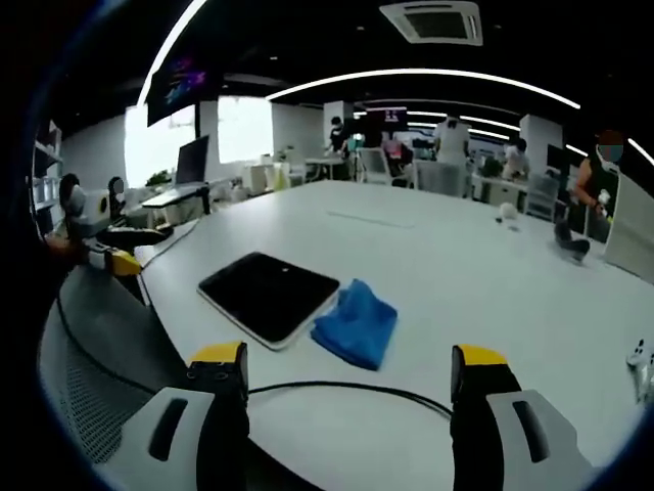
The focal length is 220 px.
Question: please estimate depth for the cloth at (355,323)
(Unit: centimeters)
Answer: About 25.3 cm.

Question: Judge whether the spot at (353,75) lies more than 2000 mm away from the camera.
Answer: Yes.

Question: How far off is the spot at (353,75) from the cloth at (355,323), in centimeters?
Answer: About 504.6 cm.

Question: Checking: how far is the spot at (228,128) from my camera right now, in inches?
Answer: About 156.9 in.

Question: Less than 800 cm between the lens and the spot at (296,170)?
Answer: Yes.

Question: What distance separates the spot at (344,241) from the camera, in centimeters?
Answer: About 50.4 cm.

